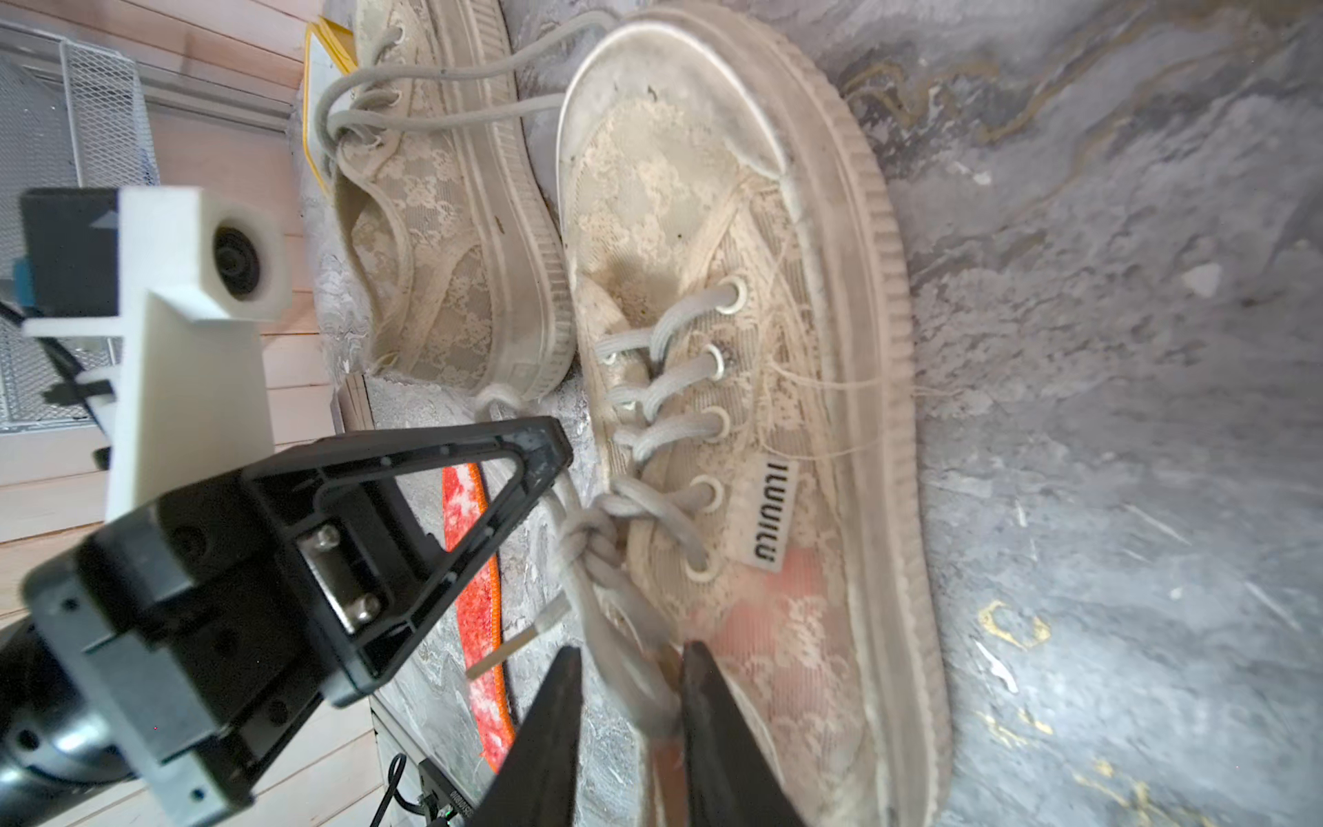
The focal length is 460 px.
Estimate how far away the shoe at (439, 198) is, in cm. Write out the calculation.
True size ~ 9.6 cm
Endpoints: (334, 206), (539, 192)
Size in the image = sqrt((539 - 334)**2 + (206 - 192)**2) = 205 px
Distance from the camera = focal length * true size / size in the image = 460 * 9.6 / 205 = 21.5 cm
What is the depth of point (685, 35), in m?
0.118
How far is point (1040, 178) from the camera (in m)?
0.111
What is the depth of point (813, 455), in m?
0.109
